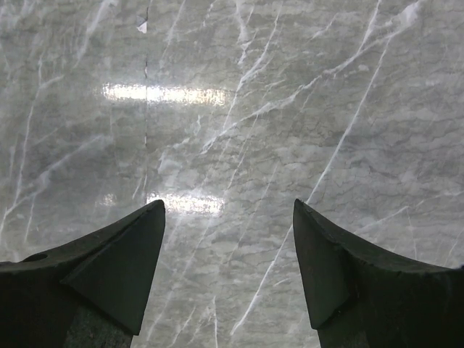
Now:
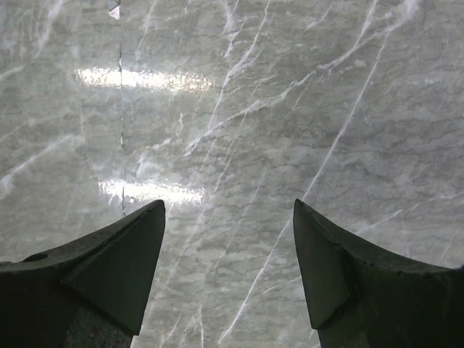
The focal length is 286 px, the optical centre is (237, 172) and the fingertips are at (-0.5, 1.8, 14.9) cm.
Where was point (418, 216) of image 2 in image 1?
[424, 213]
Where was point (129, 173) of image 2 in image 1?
[151, 170]
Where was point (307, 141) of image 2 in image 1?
[315, 140]
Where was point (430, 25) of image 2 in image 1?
[429, 31]
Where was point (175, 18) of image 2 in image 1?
[194, 31]
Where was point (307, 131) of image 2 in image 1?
[315, 131]
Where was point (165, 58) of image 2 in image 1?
[185, 66]
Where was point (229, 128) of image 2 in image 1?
[242, 128]
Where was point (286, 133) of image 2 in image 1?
[294, 133]
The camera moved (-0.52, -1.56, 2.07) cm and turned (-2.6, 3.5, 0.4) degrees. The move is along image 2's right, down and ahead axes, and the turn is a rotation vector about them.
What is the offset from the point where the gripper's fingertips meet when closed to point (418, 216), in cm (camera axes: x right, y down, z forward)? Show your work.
In image 1: (424, 213)
Lens distortion: small
Corrected for the turn = (424, 213) rotated by (2.6, -3.5, -0.4) degrees = (399, 197)
Disparity in x = 399 - 418 = -19 px
Pixels from centre = 399 - 237 = 162 px
Depth = (focal length * move right - pixels from centre * move ahead) / disparity = (286 * (-0.52) - 162 * 2.07) / (-19) = (-148.72 - 335.34) / (-19) = -484.06 / (-19) = 25.5 cm
Right of the camera ~ 16.4 cm
Down from the camera ~ 4.0 cm
Offset = (right, down, depth) - fingertips = (16.4, 4.0, 25.5) - (-0.5, 1.8, 14.9) = (16.9, 2.2, 10.6) cm
Would closing now pinch that exact spot? no
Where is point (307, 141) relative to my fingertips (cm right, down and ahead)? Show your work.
In image 1: (315, 140)
Lens distortion: small
Corrected for the turn = (315, 140) rotated by (2.6, -3.5, -0.4) degrees = (297, 127)
Disparity in y = 127 - 141 = -14 px
Pixels from centre = 127 - 172 = -45 px
Depth = (focal length * move down - pixels from centre * move ahead) / disparity = (286 * (-1.56) - (-45) * 2.07) / (-14) = (-446.16 - (-93.15)) / (-14) = -353.01 / (-14) = 25.2 cm
Right of the camera = (x - centre x) * depth / focal length = (307 - 237) * 25.2 / 286 = 6.2 cm
Down from the camera = (y - centre y) * depth / focal length = (141 - 172) * 25.2 / 286 = -2.7 cm
Offset = (right, down, depth) - fingertips = (6.2, -2.7, 25.2) - (-0.5, 1.8, 14.9) = (6.7, -4.5, 10.3) cm
Would closing now pinch that exact spot? no
